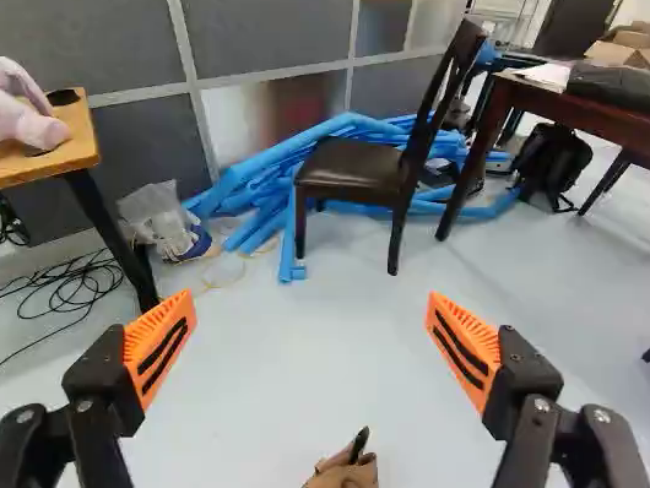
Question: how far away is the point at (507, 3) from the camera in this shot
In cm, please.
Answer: Around 539.2 cm.

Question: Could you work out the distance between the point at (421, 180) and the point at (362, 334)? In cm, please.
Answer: Around 98.9 cm.

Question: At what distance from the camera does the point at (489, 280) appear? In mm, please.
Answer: Around 1352 mm.

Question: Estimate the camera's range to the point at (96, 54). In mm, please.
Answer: Around 910 mm.

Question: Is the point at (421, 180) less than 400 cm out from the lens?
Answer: Yes.

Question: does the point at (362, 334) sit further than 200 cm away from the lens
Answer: No.

